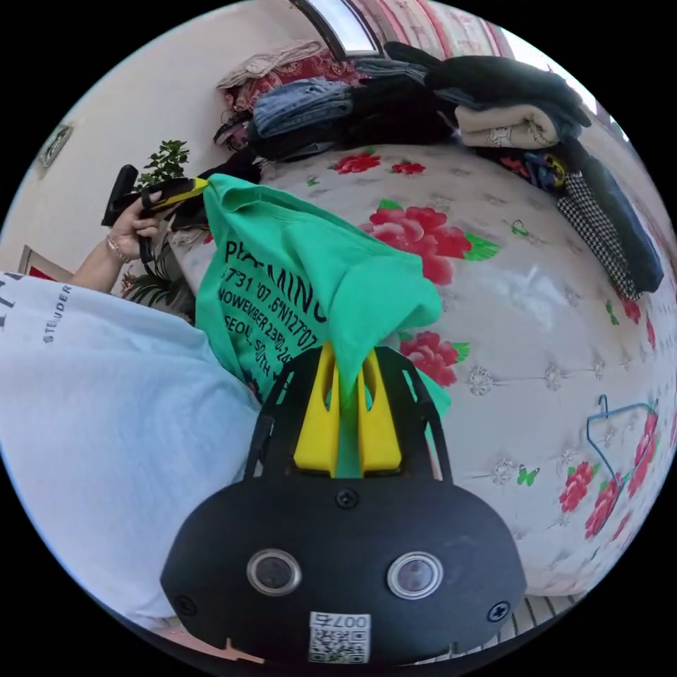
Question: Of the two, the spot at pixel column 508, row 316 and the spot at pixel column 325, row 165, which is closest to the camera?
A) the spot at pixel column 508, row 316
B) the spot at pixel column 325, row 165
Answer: A)

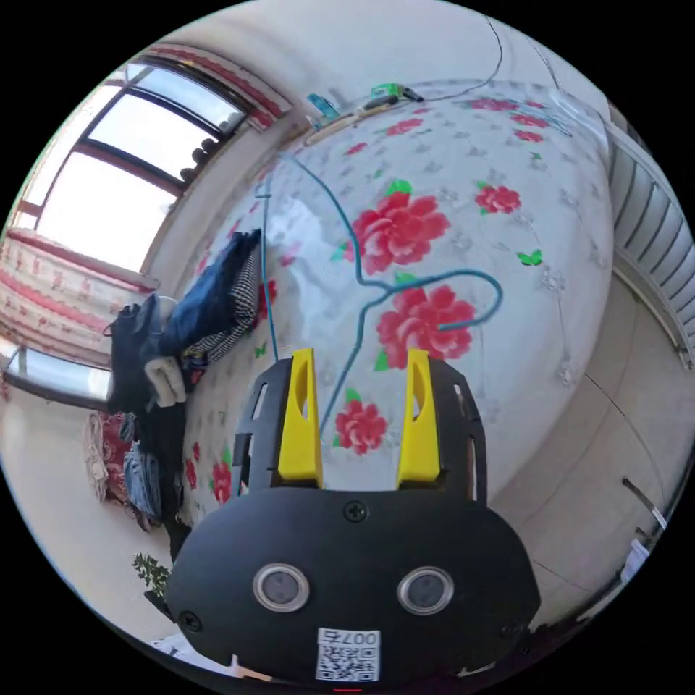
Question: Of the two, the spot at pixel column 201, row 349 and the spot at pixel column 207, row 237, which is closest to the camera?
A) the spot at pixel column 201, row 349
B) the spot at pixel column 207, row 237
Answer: A)

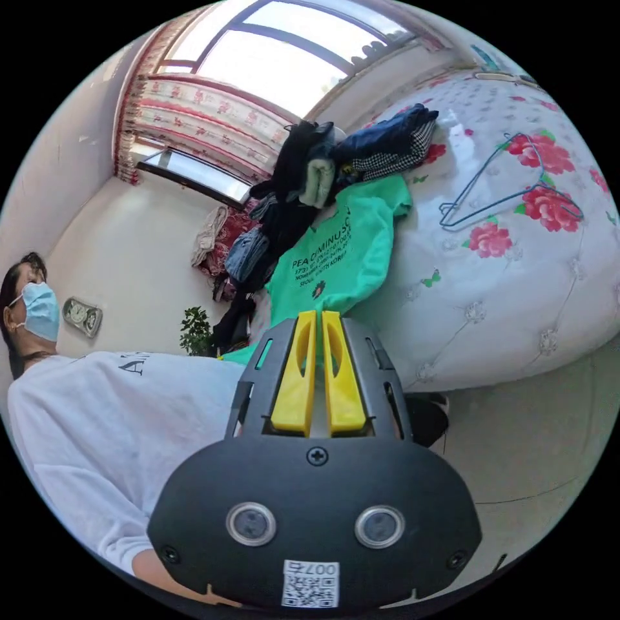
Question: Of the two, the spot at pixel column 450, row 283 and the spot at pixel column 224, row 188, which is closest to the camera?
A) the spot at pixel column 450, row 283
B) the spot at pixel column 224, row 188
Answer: A)

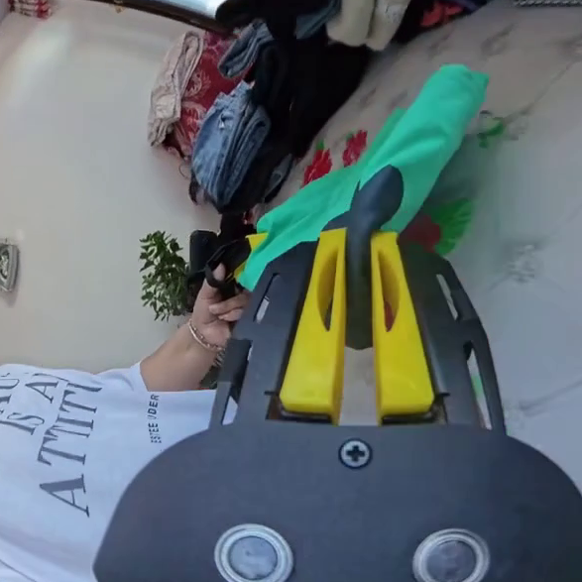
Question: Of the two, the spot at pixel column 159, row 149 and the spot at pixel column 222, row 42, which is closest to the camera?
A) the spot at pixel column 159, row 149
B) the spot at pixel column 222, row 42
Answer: B)

